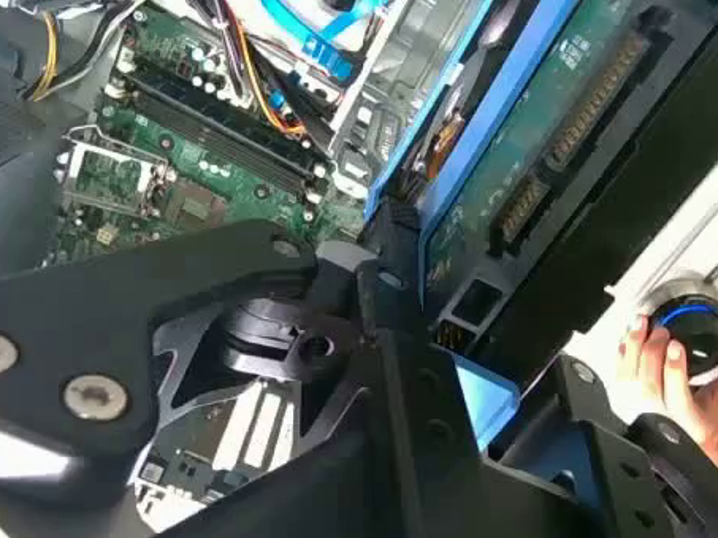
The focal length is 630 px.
which farther point (584, 488) or point (190, 126): point (190, 126)
dist point (553, 281) to point (267, 491): 6.7 cm
point (588, 468) range from camera: 8.8 cm
deeper of point (267, 491) and point (553, 281): point (553, 281)
point (86, 38) z-depth: 45.1 cm
lens-to-point (24, 238) distance: 47.2 cm
direct distance point (584, 488)–point (190, 126): 41.4 cm
